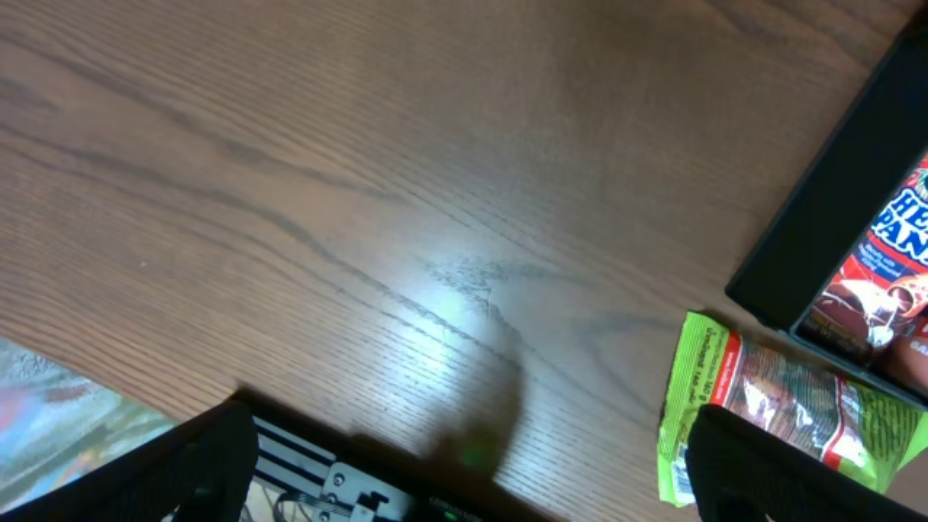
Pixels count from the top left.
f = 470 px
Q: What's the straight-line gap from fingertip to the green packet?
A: About 312mm from the green packet.
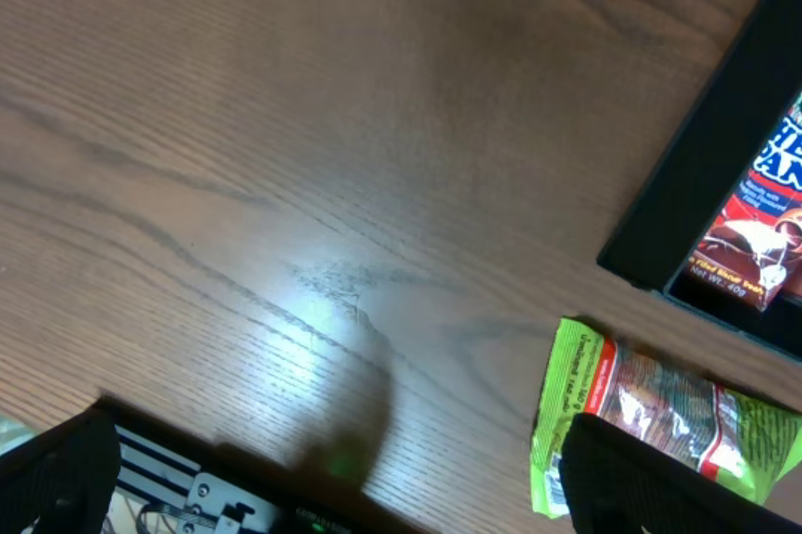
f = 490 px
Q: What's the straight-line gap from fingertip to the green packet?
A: About 320mm from the green packet.
